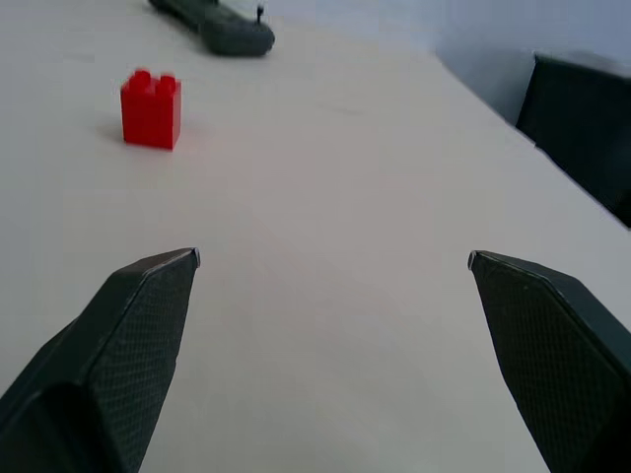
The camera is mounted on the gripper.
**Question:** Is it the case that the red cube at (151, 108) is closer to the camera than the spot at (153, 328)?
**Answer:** No.

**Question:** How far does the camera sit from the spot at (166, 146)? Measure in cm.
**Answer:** 26.1

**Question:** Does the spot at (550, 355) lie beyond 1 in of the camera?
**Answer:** Yes.

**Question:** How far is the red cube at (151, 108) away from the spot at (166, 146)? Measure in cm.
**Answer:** 2.7

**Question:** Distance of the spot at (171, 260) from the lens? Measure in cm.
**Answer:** 8.4

